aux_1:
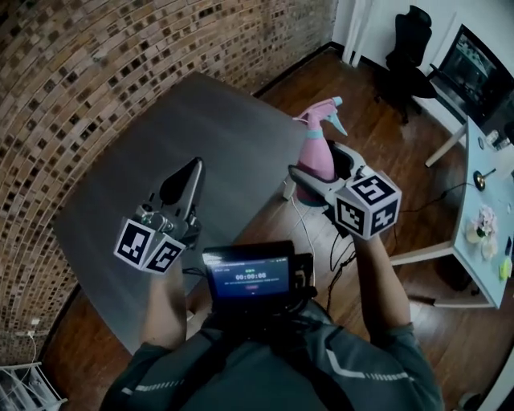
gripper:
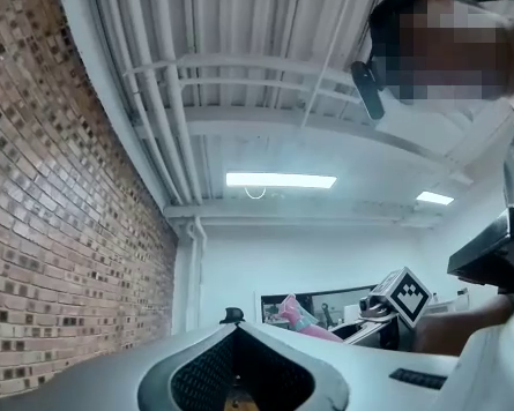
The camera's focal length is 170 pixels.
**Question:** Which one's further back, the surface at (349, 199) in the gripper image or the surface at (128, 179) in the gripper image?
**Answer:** the surface at (349, 199) in the gripper image

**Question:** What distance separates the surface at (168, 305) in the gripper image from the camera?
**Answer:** around 2.08 m

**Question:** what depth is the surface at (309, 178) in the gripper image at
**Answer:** around 1.86 m

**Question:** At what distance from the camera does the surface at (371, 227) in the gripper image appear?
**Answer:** around 3.55 m

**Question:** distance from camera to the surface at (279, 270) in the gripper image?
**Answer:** around 2.81 m

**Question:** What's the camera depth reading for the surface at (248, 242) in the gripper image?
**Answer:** around 2.99 m

